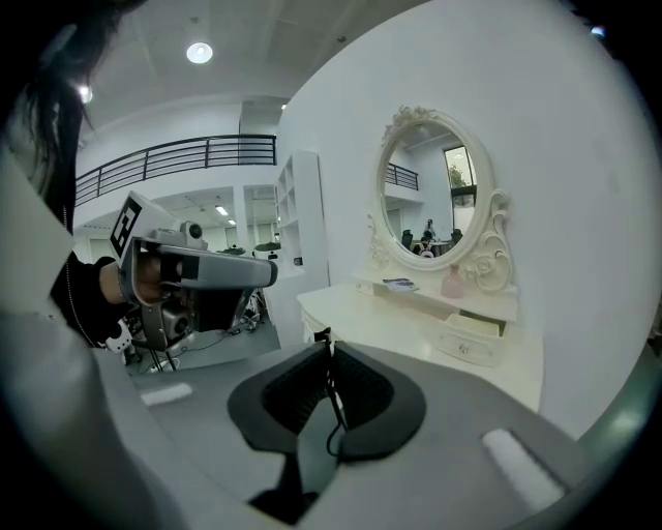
> How much distance separates the camera from the spot at pixel (257, 308)? Answer in m. A rough figure will do. Just the number.
2.0
> How far do you reckon the spot at pixel (331, 270) is from the spot at pixel (272, 176)? Answer in m. A rough figure will do. Just the number.
2.9
> camera to the spot at pixel (340, 213) distance pls
Answer in m. A rough figure will do. Just the number.
1.2
